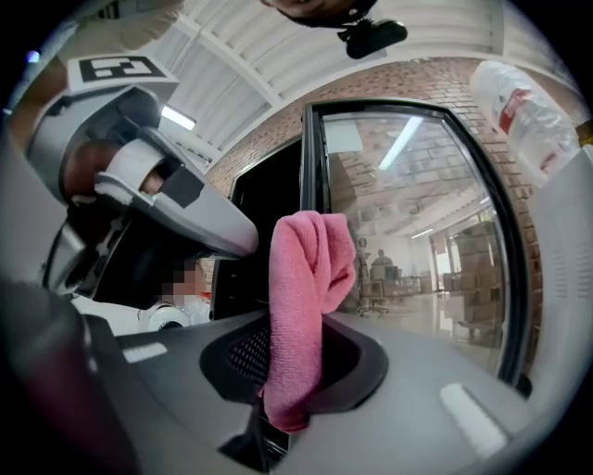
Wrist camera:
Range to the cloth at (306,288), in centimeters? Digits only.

7.8

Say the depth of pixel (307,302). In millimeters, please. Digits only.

74

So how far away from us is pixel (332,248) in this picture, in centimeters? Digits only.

10.1

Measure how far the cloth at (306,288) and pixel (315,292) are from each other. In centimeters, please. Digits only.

0.8

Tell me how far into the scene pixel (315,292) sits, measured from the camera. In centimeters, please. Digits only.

8.2

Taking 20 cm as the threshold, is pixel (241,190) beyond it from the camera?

Yes

